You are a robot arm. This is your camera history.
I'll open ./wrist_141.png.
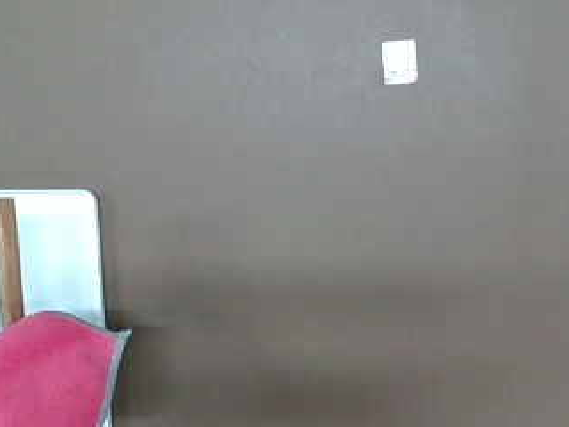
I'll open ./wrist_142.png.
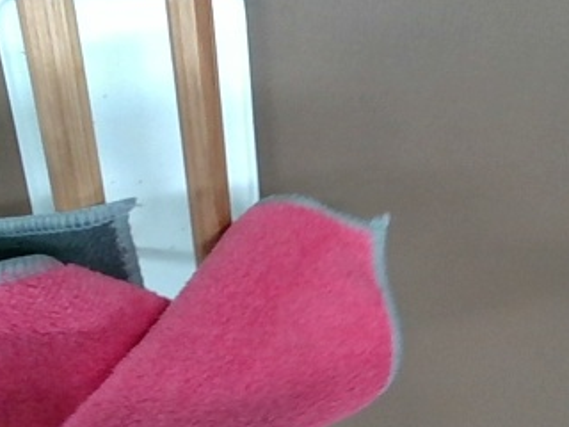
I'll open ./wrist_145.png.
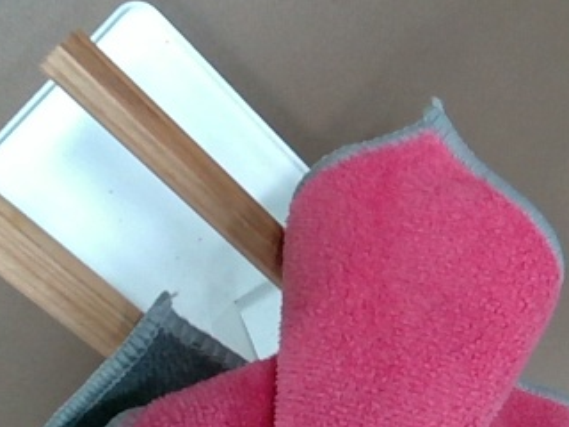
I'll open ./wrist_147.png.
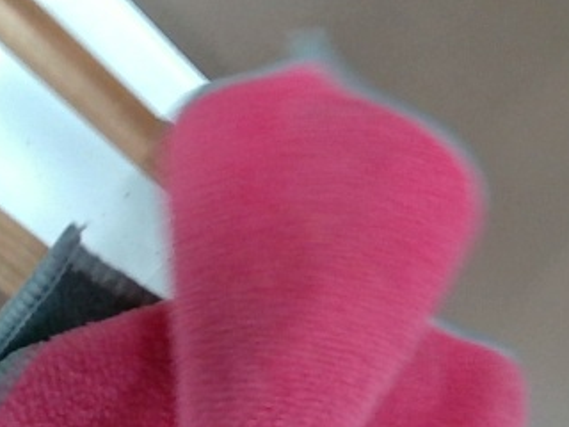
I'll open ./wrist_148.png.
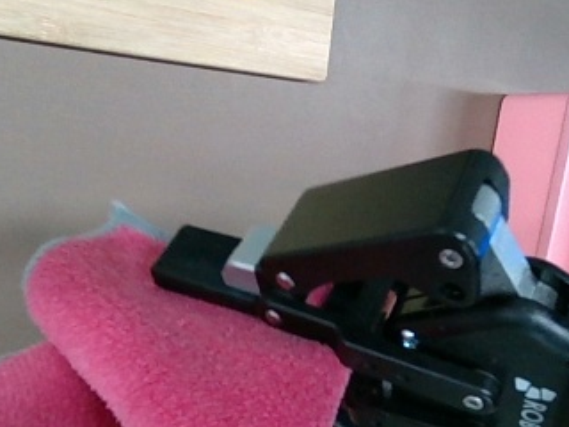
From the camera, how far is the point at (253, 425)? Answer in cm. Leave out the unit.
14.6
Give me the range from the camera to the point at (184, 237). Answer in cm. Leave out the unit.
18.1
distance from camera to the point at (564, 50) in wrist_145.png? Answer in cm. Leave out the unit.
32.3
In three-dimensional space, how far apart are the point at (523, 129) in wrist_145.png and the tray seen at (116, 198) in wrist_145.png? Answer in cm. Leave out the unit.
19.0
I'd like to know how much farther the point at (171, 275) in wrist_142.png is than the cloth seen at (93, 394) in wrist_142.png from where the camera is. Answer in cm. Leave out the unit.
15.4
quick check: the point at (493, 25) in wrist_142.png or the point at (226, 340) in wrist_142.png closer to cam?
point at (226, 340) in wrist_142.png
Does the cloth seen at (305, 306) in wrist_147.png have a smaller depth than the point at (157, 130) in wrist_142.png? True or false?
true
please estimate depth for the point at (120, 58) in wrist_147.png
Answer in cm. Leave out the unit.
27.6
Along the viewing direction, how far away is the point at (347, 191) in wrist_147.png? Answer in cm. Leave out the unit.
18.8
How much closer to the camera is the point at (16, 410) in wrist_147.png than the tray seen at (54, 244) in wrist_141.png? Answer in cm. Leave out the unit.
38.0
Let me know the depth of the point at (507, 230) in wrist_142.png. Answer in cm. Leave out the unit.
38.9
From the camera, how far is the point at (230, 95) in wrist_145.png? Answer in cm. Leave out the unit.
29.0
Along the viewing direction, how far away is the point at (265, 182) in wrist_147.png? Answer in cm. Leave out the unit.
18.5
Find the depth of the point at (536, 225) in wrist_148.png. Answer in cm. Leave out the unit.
73.6
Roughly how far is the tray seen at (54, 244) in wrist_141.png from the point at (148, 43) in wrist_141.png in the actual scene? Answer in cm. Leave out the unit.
16.7
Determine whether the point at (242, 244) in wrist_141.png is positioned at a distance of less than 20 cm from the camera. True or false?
false
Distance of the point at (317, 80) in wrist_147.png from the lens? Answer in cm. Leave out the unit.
20.8
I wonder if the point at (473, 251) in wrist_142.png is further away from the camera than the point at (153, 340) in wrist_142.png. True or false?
true
